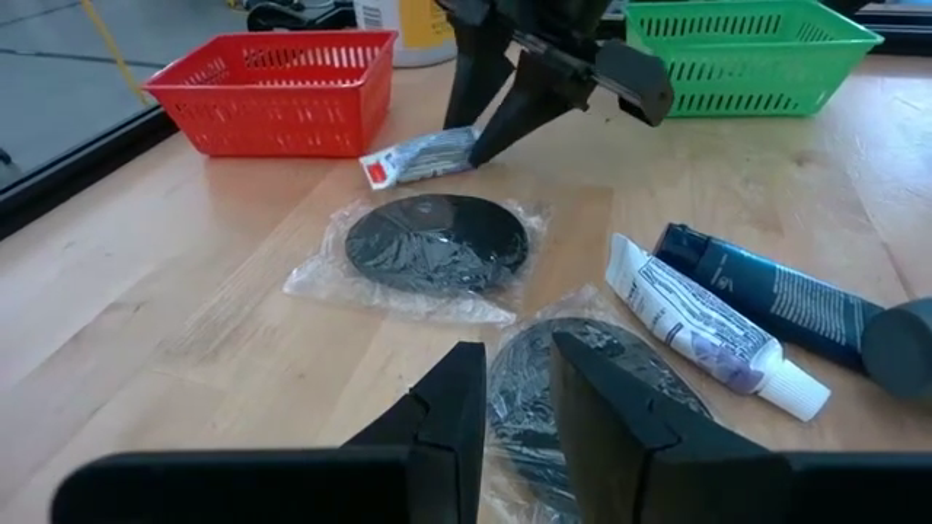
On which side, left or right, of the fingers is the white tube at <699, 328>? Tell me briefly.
Should be right.
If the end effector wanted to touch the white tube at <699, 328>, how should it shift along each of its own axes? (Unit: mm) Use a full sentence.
The gripper should go 81 mm right, 31 mm down and 71 mm forward.
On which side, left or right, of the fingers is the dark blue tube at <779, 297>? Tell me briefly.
Should be right.
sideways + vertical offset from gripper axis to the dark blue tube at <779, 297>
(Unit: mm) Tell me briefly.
The gripper should go 121 mm right and 24 mm down.
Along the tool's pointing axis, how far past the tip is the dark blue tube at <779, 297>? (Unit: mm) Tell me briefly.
85 mm in the pointing direction.
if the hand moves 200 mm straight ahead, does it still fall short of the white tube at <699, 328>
no
